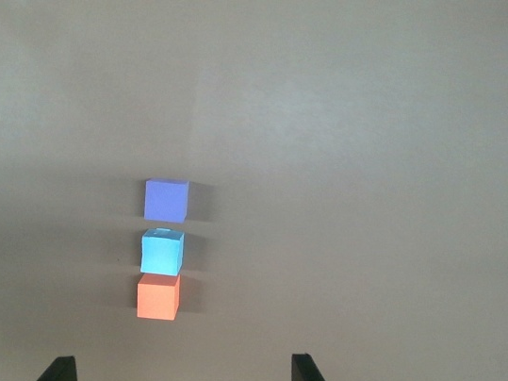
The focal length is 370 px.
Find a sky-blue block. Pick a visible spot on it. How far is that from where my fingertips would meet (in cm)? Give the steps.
Where the fingertips would meet: at (184, 360), depth ~ 16.4 cm
Sky-blue block: at (161, 242), depth ~ 57.6 cm
Ahead = object depth - fingertip depth = 57.6 - 16.4 = 41.2 cm
Right of the fingertips ~ -6.3 cm
Down from the fingertips ~ -3.6 cm
Total distance = sqrt(ahead**2 + right**2 + down**2) = sqrt(41.2**2 + (-6.3)**2 + (-3.6)**2) = 41.8 cm
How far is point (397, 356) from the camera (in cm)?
65.8
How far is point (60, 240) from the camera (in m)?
0.651
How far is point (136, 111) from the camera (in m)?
0.588
